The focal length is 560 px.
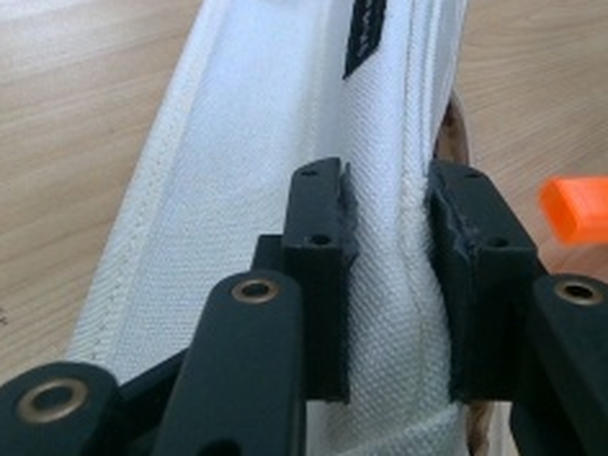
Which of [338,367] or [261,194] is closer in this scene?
[338,367]

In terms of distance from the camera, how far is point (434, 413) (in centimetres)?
8.8

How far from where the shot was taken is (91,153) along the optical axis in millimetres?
208

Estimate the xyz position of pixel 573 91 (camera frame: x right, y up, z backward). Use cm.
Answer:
(14.0, 7.1, -27.7)

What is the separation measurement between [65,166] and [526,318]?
17.3cm

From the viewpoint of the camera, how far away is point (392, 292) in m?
0.092

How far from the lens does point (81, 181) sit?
201 millimetres

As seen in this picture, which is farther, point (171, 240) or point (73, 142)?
point (73, 142)

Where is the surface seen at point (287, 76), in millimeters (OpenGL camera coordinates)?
(-6, 61, -223)

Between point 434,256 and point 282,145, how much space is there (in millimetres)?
116

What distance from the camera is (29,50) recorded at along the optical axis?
23.3 cm

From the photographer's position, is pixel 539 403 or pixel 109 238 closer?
pixel 539 403

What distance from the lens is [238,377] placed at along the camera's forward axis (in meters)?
0.062

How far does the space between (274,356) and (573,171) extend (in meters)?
0.221

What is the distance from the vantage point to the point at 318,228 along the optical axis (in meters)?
0.088

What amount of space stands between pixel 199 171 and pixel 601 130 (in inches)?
7.69

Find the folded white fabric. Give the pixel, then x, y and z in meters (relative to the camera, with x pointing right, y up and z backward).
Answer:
(256,204), at (-0.016, 0.008, -0.192)

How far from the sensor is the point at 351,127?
0.417ft
